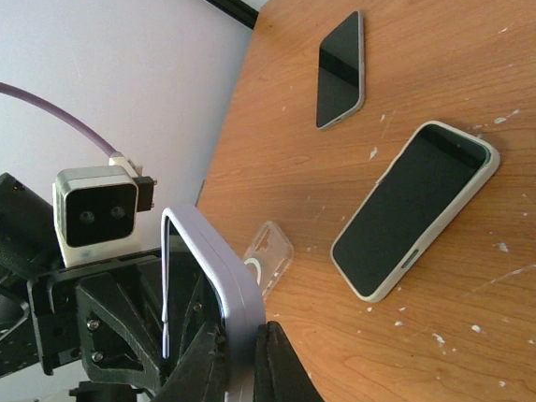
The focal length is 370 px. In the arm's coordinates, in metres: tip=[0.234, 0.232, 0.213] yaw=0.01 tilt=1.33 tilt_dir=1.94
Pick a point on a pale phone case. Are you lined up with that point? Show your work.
Pale phone case: at (486, 170)
Going straight down, the gripper lands at: (241, 336)
Offset right in the image ~ 0.024 m
Offset up in the image ~ 0.144 m
Image right, in the arm's axes = (cos(yaw), sin(yaw)) = (cos(0.01), sin(0.01)) = (1.000, 0.010)
Image up, in the arm's axes = (-sin(yaw), cos(yaw)) = (-0.010, 1.000)
Move = offset right * image right + offset up * image up = 0.024 * (1.000, 0.010) + 0.144 * (-0.010, 1.000) = (0.023, 0.144) m
New position = tip + move = (0.234, 0.232) + (0.023, 0.144) = (0.257, 0.376) m
Distance to move = sqrt(0.023**2 + 0.144**2) = 0.146 m
Lined up (within 0.02 m)? 0.146 >= 0.02, so no
